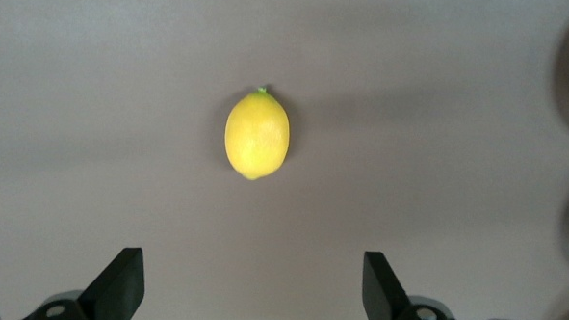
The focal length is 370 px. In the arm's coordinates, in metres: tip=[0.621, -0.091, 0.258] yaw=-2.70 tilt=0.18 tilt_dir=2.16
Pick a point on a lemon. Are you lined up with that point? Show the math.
Lemon: at (258, 123)
Going straight down, the gripper lands at: (260, 143)
Offset right in the picture ≈ -0.002 m
Offset up in the picture ≈ 0.017 m
Picture right, in the arm's axes = (cos(yaw), sin(yaw)) = (cos(-2.70), sin(-2.70)) = (-0.904, -0.427)
Picture up, in the arm's axes = (-sin(yaw), cos(yaw)) = (0.427, -0.904)
Move = offset right · picture right + offset up · picture up = -0.002 · (-0.904, -0.427) + 0.017 · (0.427, -0.904) = (0.009, -0.015) m
Target = tip + move = (0.621, -0.091) + (0.009, -0.015) = (0.630, -0.106) m
Length of the move = √(0.009² + (-0.015)²) = 0.017 m
Lined up (within 0.02 m)? 0.017 < 0.02, so yes
